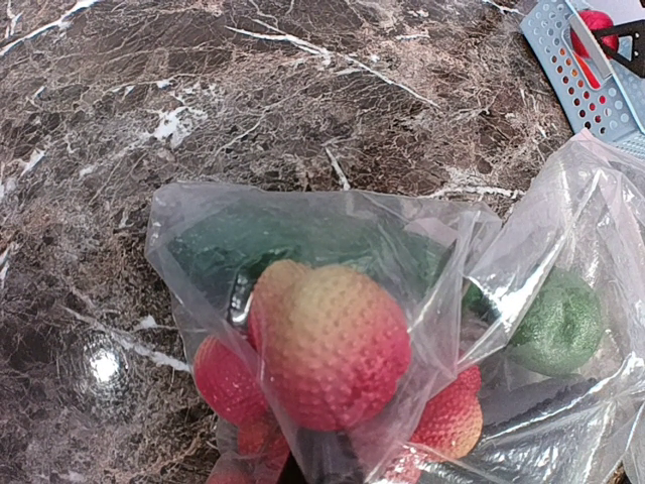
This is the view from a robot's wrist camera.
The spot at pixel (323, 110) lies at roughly 212 mm from the camera.
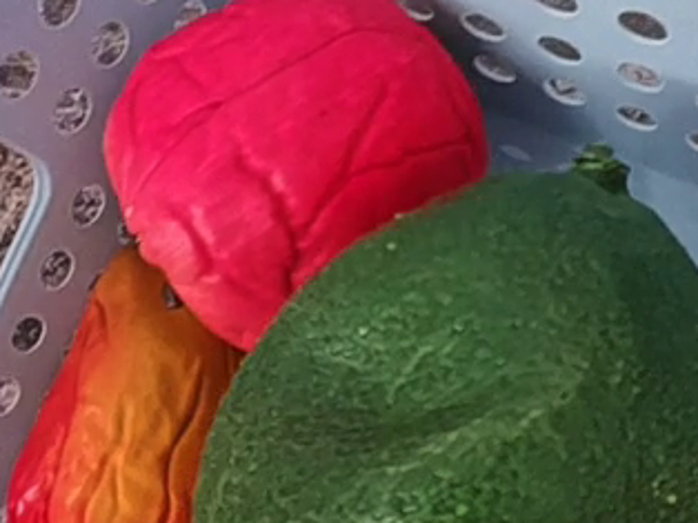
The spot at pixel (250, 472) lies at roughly 75 mm from the camera.
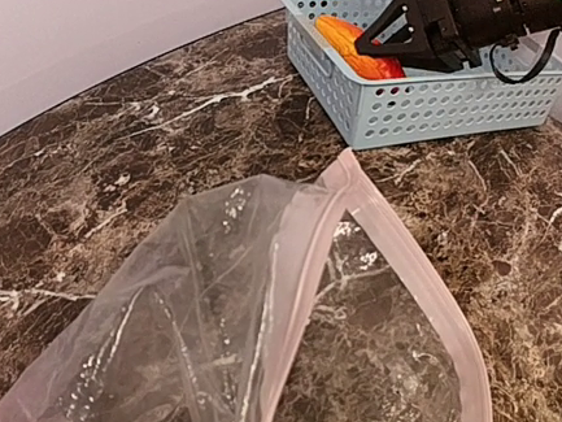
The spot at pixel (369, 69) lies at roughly 392 mm from the camera.
